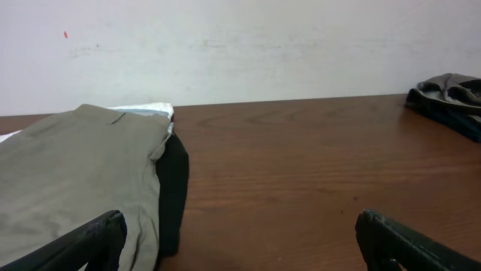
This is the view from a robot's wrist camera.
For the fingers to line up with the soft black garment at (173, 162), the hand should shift 108 mm to the left.
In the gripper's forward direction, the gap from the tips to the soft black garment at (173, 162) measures 251 mm.
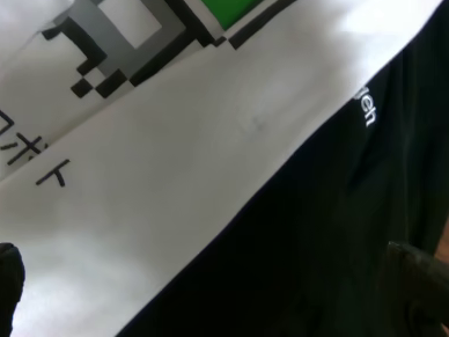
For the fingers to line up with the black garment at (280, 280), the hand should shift 36 mm to the right.
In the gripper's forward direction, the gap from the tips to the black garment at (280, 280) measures 50 mm.
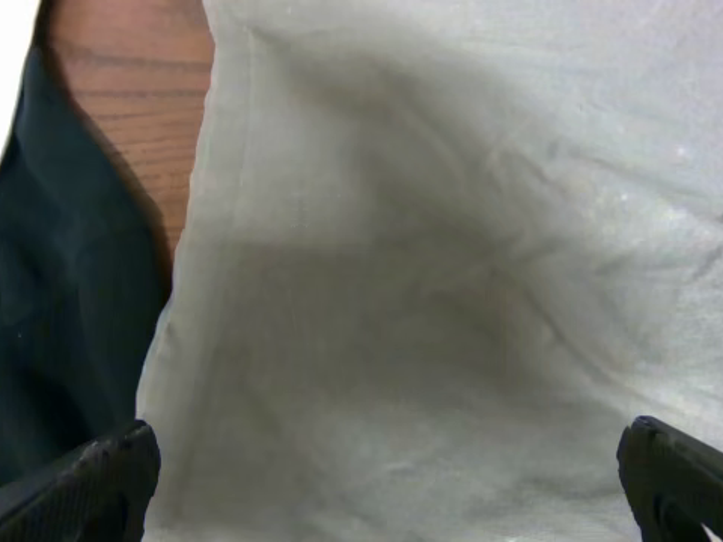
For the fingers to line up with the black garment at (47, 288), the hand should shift 125 mm to the left.
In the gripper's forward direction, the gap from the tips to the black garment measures 86 mm.
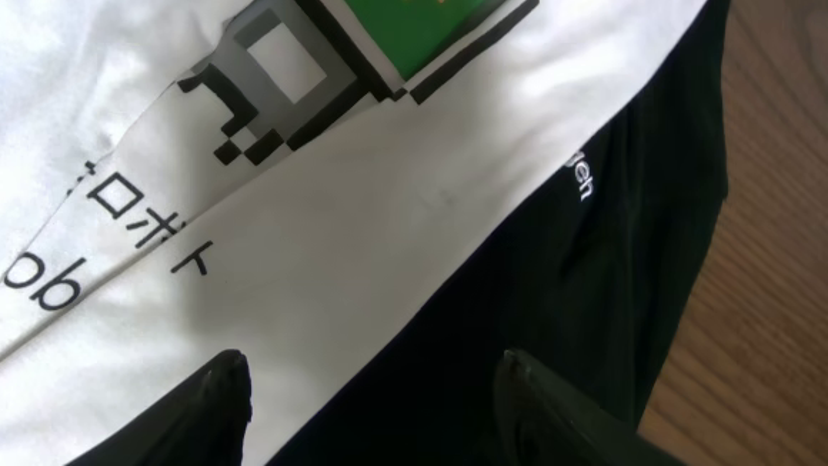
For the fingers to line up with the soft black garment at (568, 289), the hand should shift 76 mm to the right.
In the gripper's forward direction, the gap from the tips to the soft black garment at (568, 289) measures 77 mm.
